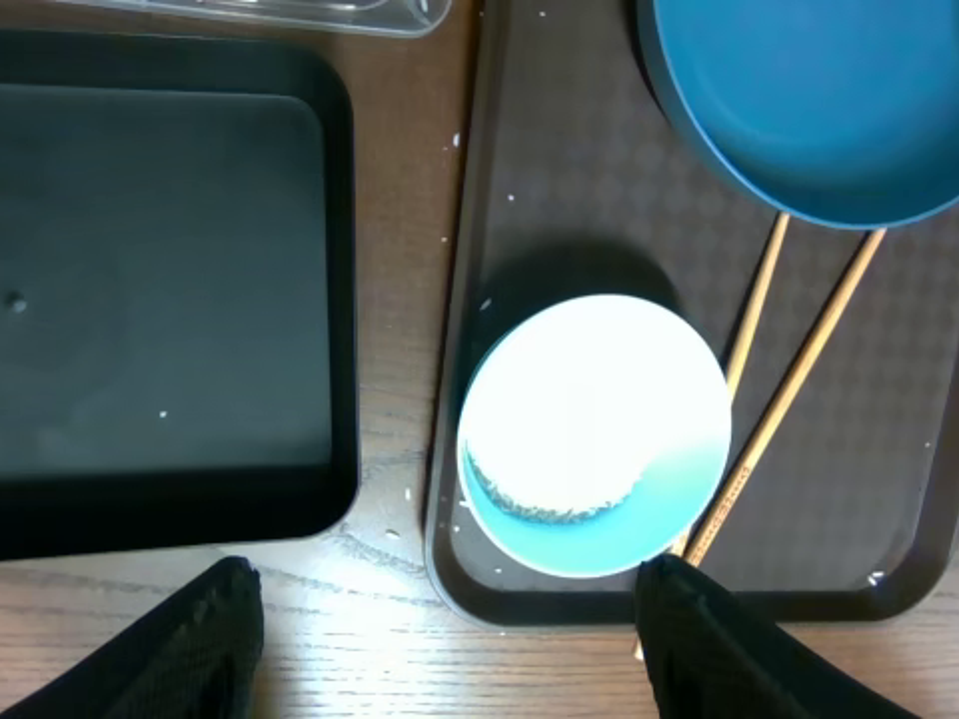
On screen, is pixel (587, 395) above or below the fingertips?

above

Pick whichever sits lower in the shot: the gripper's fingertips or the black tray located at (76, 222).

the gripper's fingertips

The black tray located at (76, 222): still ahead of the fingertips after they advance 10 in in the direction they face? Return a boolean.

false

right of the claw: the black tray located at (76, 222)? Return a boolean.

false

